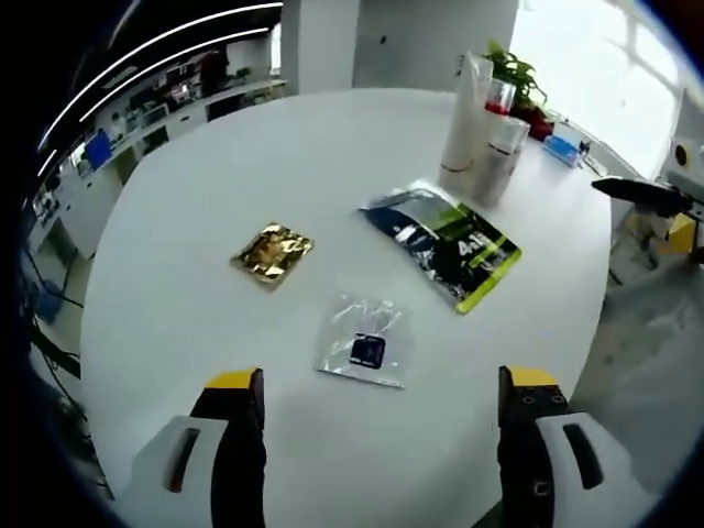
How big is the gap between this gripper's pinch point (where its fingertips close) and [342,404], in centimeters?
3.9

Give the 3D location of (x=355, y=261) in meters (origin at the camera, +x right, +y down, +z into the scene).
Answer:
(-0.016, -0.009, 0.201)

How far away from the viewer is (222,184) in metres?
0.28

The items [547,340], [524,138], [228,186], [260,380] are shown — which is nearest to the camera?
[260,380]

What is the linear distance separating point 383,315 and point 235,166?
34.5cm

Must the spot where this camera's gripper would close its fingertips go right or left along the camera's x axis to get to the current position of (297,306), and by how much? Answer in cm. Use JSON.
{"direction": "left", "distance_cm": 5.7}

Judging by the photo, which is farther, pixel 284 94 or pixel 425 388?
pixel 284 94

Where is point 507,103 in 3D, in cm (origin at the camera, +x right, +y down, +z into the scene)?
(17.1, -21.5, 20.4)

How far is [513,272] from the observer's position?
207 millimetres

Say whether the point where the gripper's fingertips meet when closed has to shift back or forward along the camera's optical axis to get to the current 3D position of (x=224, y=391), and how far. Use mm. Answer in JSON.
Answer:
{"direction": "back", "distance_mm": 49}

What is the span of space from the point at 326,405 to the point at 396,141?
1.385ft

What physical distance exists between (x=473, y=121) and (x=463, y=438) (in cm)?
29.9

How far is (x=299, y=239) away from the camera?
0.21 m

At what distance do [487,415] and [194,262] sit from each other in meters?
0.29

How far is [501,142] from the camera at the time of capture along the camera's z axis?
20.3 centimetres

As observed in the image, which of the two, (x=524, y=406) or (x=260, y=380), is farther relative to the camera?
(x=260, y=380)

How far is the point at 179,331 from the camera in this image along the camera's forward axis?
0.466 ft

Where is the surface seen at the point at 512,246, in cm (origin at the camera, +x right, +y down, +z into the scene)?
(15.2, -2.7, 22.5)

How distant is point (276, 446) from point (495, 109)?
0.39 m

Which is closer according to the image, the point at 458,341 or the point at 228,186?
the point at 458,341

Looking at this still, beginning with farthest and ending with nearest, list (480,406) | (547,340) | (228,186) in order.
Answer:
(228,186) > (547,340) > (480,406)

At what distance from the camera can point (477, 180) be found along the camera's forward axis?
259mm

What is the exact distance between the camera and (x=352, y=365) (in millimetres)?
146

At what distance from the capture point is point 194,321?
5.90 inches

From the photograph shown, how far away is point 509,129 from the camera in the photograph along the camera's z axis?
190 mm

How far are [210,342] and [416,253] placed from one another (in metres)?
0.19

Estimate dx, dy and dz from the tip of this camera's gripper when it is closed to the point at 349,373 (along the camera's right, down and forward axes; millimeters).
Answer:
(-14, 17, 18)
